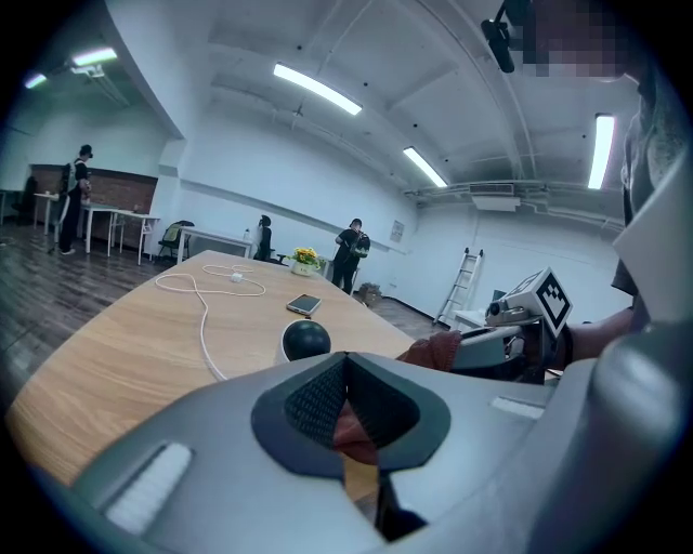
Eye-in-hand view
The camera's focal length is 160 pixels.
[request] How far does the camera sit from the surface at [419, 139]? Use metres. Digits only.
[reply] 2.346
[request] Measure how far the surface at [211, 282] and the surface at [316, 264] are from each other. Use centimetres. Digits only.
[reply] 64.5
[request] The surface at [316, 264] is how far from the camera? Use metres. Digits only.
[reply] 1.039
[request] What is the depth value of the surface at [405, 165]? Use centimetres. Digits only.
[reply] 315.9
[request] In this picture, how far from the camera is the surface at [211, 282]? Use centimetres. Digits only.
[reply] 45.6
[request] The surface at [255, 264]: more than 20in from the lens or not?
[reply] yes
